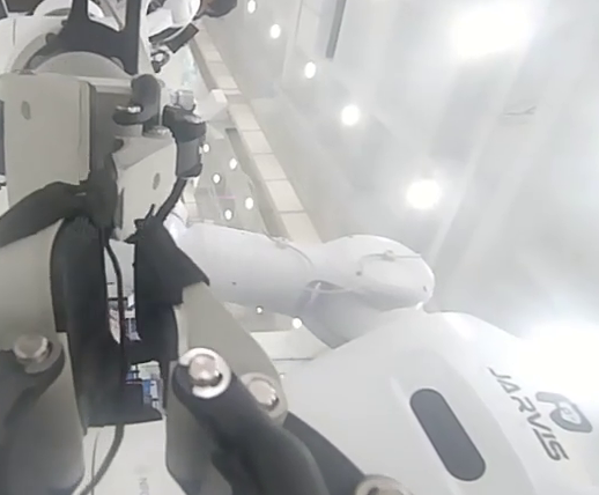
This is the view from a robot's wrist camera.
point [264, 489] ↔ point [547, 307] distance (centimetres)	515
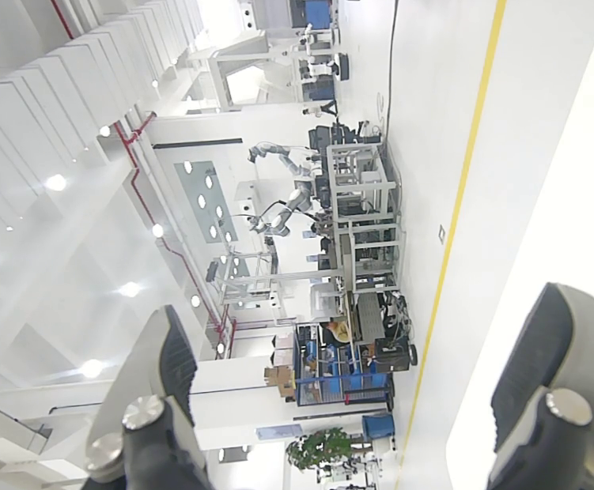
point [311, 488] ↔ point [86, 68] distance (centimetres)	773
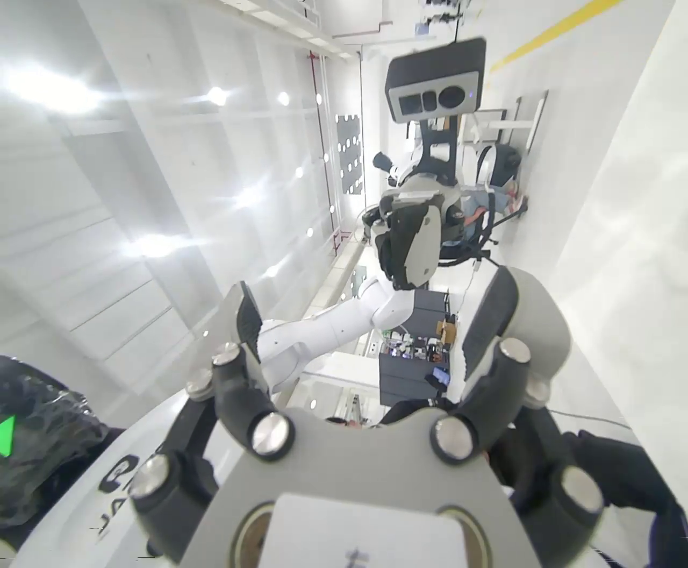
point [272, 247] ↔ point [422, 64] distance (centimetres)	610
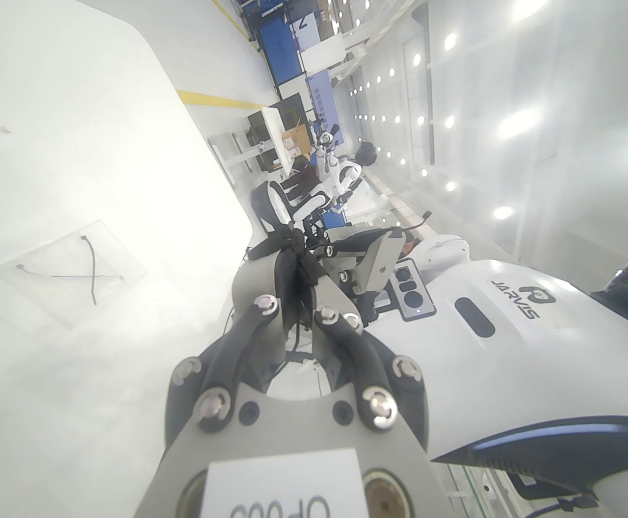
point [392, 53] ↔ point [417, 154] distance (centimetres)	252
